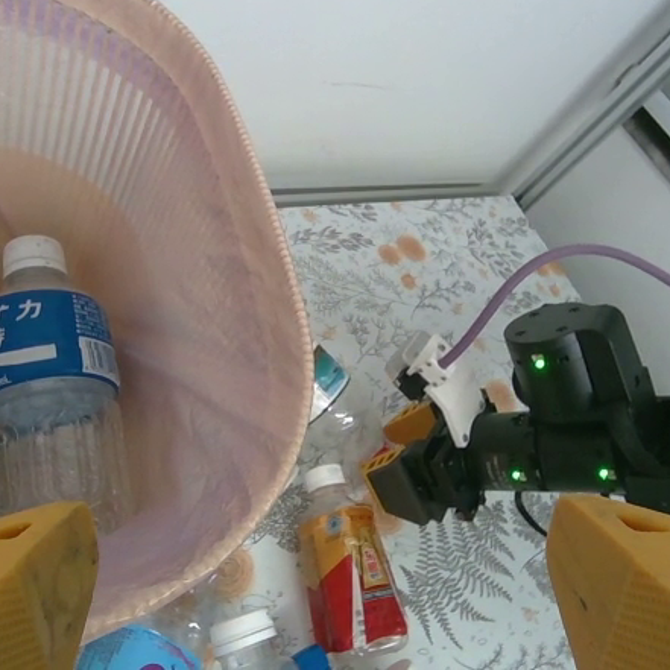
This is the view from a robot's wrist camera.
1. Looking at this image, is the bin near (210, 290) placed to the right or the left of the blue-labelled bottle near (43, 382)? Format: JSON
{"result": "right"}
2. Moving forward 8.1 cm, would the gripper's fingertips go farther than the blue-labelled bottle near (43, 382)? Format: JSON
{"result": false}
